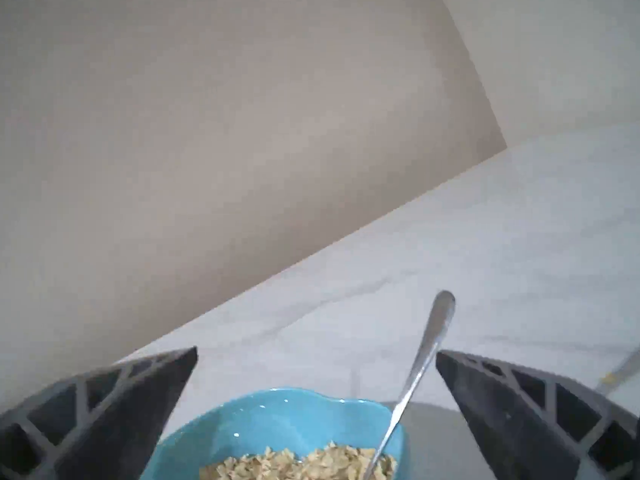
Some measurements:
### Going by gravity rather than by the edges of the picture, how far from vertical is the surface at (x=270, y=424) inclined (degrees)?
25

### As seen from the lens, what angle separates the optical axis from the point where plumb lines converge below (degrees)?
80

